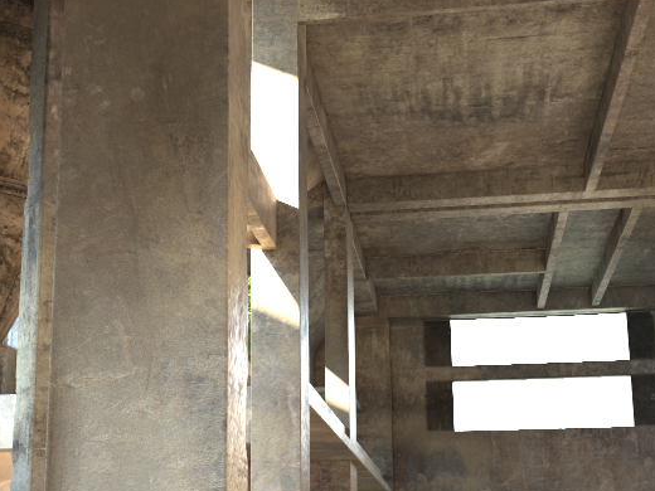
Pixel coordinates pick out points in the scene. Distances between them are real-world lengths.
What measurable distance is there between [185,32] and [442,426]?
2367 centimetres

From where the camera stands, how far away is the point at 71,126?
23.1ft

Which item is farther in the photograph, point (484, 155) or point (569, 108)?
point (484, 155)

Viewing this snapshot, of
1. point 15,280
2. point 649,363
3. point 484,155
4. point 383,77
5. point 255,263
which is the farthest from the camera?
point 649,363

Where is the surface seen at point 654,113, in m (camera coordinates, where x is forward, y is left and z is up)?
(19.21, -5.54, 2.20)

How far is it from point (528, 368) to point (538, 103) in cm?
1257

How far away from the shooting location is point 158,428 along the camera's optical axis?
6386 mm

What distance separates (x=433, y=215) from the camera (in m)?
22.4

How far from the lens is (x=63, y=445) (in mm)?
6428

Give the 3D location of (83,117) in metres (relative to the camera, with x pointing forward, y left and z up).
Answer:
(7.04, 1.54, 0.80)

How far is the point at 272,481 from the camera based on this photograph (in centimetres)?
1303

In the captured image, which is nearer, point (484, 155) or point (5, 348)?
point (5, 348)

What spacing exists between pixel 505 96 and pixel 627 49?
9.66ft

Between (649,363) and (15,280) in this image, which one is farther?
(649,363)

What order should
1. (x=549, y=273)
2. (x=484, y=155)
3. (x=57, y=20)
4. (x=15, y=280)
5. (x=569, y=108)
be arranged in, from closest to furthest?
(x=57, y=20)
(x=15, y=280)
(x=569, y=108)
(x=484, y=155)
(x=549, y=273)

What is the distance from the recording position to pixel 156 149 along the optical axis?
272 inches

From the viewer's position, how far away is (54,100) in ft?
27.5

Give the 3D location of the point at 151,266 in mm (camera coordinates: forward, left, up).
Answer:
(6692, 1065, -129)

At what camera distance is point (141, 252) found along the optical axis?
6.73m

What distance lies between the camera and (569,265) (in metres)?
27.9

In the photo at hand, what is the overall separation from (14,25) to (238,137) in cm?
298

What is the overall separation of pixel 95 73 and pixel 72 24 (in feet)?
1.28

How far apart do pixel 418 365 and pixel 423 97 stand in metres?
13.1
